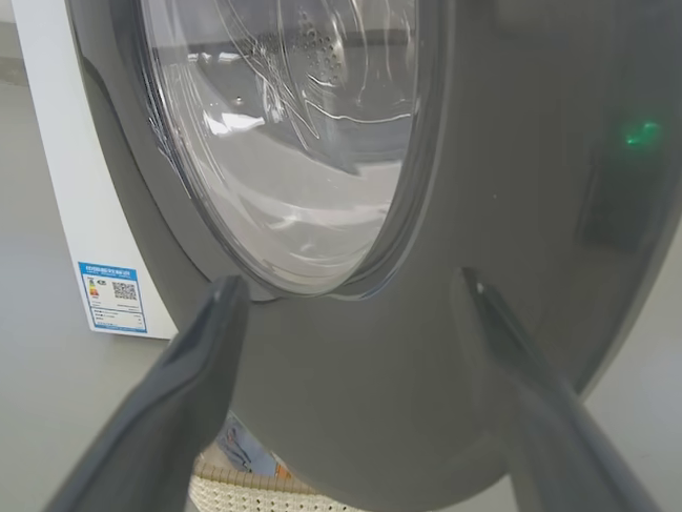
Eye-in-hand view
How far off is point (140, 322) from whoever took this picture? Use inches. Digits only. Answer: 25.8
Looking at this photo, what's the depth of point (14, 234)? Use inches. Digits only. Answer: 32.8
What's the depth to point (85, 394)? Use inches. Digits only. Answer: 24.9
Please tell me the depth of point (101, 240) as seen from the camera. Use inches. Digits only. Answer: 22.7
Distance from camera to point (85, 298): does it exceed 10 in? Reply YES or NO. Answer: YES
